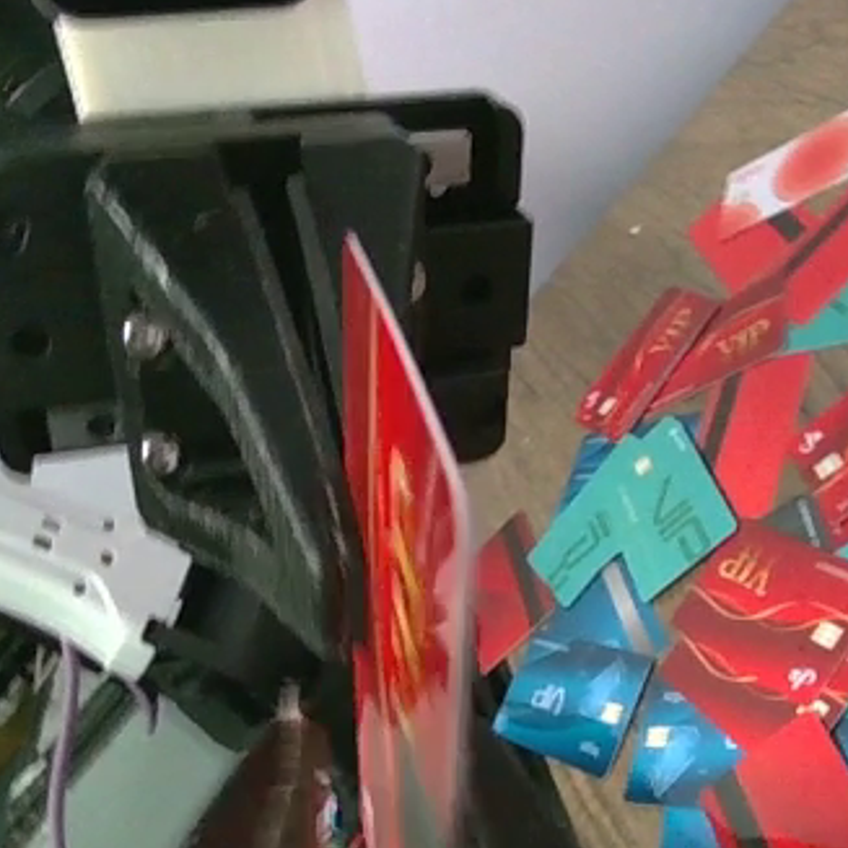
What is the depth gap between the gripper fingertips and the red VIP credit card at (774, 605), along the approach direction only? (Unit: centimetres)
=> 24.9
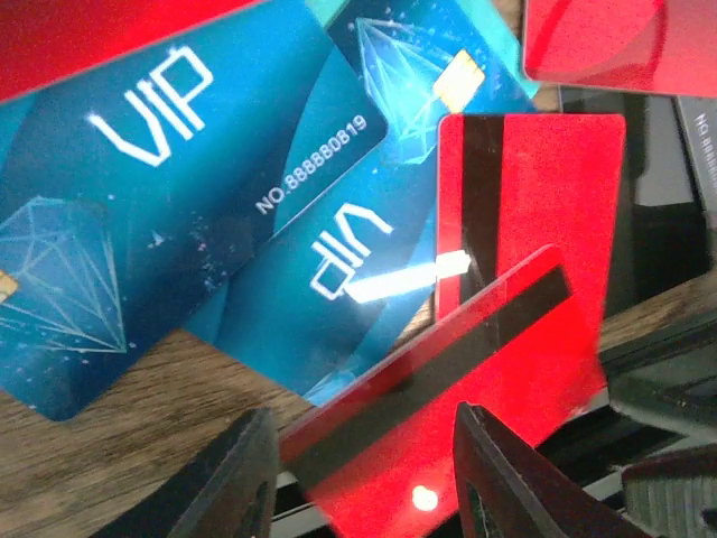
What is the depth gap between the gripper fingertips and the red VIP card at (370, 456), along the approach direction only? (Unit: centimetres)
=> 0.7
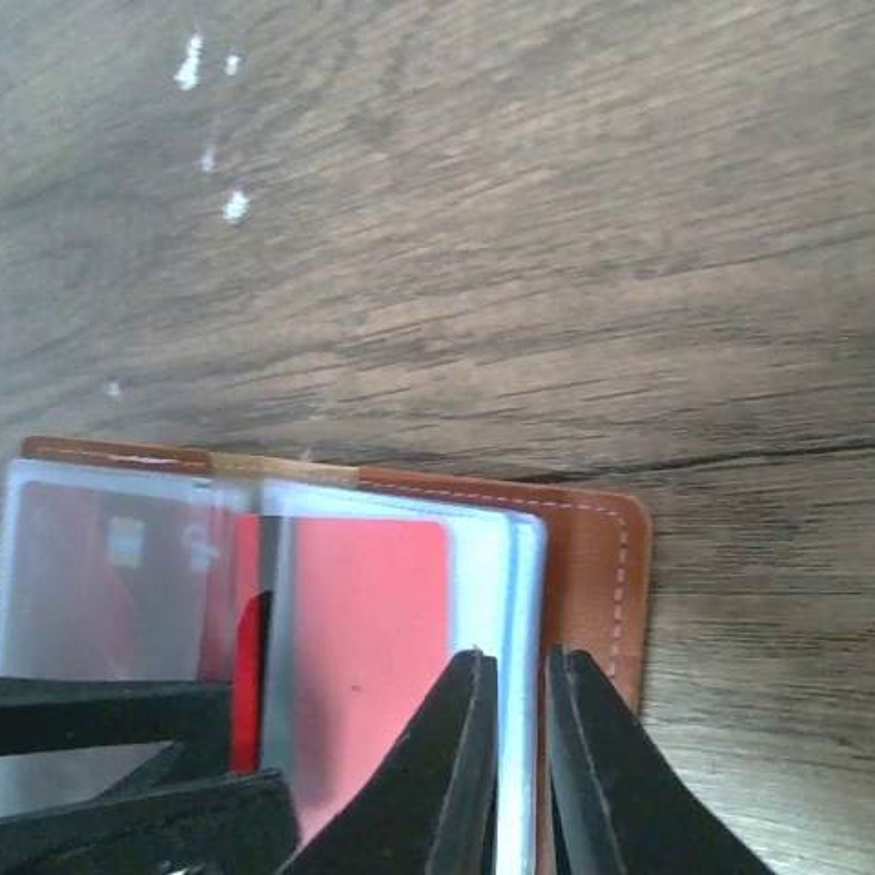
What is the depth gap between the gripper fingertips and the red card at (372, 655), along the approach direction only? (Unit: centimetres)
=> 2.8
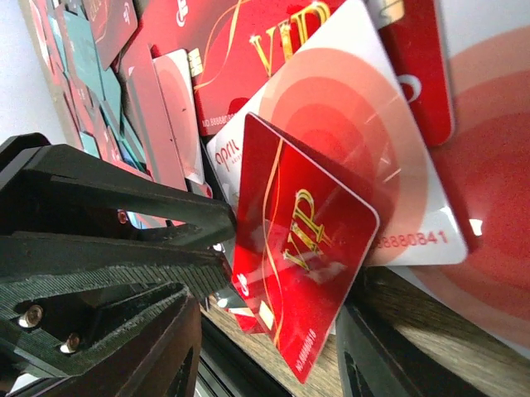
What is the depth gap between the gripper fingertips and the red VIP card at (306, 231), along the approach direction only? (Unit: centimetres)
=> 0.8
